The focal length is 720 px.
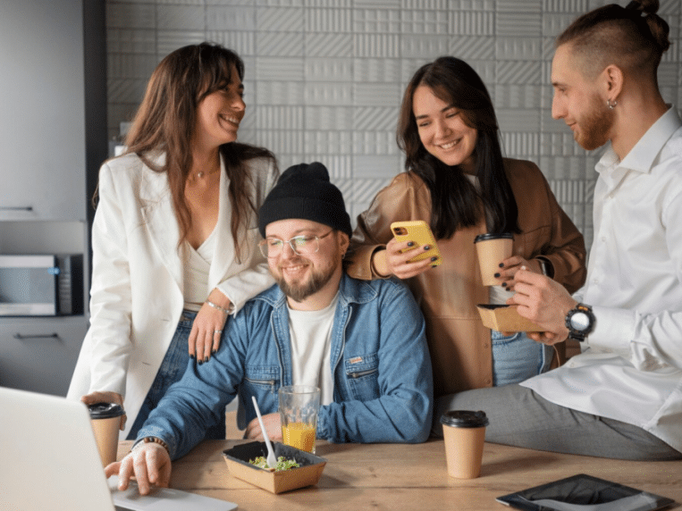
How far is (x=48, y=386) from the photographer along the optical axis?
3640 mm

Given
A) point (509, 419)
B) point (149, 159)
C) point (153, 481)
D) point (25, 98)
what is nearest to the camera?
point (153, 481)

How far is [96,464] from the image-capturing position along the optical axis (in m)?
1.02

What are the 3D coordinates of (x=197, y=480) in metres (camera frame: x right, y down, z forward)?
(-0.28, 0.44, 1.41)

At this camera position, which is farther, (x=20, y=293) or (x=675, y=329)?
(x=20, y=293)

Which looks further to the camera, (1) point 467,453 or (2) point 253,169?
(2) point 253,169

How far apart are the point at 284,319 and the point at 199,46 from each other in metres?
0.89

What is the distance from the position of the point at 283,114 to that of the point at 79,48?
1139mm

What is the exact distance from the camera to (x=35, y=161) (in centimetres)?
357

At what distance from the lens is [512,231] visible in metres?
2.23

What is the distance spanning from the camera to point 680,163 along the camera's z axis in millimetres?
1642

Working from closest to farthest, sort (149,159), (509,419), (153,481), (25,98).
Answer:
(153,481) < (509,419) < (149,159) < (25,98)

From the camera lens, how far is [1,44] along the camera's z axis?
11.6ft

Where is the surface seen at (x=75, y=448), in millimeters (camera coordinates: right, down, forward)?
(-381, 278, 1016)

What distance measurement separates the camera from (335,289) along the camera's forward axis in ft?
6.62

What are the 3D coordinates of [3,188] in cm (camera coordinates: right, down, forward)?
(-171, -34, 357)

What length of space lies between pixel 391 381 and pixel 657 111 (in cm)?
94

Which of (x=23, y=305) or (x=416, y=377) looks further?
(x=23, y=305)

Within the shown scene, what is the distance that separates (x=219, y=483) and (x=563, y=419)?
2.67ft

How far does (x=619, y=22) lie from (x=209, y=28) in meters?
2.70

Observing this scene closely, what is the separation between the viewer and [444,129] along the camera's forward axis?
2131 mm

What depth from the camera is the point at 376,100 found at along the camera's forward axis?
4.10 metres

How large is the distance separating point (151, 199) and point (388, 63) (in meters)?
2.31
